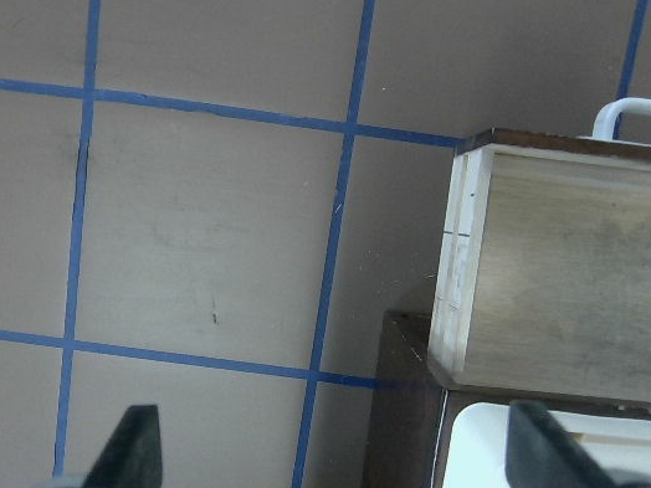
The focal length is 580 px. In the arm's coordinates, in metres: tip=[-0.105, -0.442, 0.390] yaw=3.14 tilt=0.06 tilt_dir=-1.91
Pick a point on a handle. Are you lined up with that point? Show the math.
Handle: at (639, 106)
Going straight down, the gripper lands at: (305, 249)
Gap right in the image ~ 0.214 m
Gap up in the image ~ 0.108 m
Image right, in the arm's axes = (cos(yaw), sin(yaw)) = (cos(3.14), sin(3.14)) = (-1.000, 0.002)
Image up, in the arm's axes = (-sin(yaw), cos(yaw)) = (-0.002, -1.000)
Move = gap right * image right + gap up * image up = 0.214 * (-1.000, 0.002) + 0.108 * (-0.002, -1.000) = (-0.214, -0.108) m
Goal = tip + move = (-0.105, -0.442) + (-0.214, -0.108) = (-0.319, -0.550) m
Length of the move = sqrt((-0.214)**2 + (-0.108)**2) = 0.240 m
Lined up (within 0.02 m)? 0.240 >= 0.02, so no
